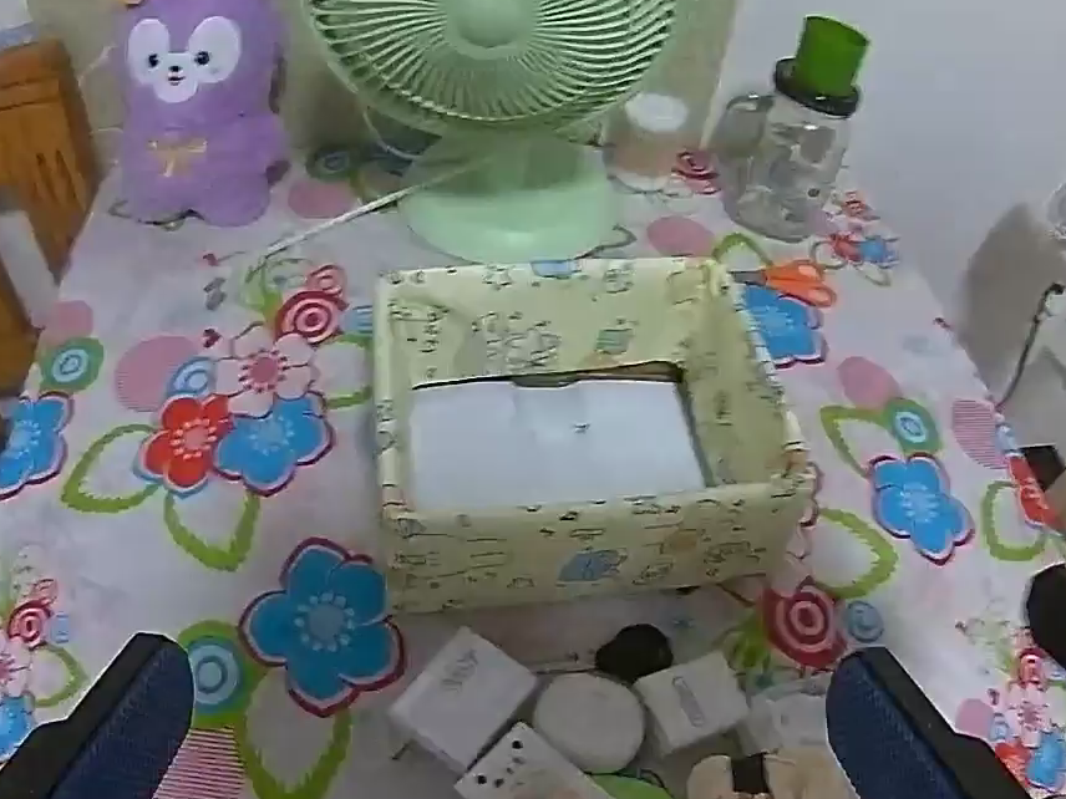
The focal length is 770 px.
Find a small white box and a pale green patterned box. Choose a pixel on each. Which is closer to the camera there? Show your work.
Small white box: at (466, 696), depth ≈ 33.2 cm
Pale green patterned box: at (445, 325), depth ≈ 41.9 cm
Compare the depths: 33.2 < 41.9
Answer: small white box
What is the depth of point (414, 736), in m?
0.329
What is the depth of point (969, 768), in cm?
7.3
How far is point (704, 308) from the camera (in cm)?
42.8
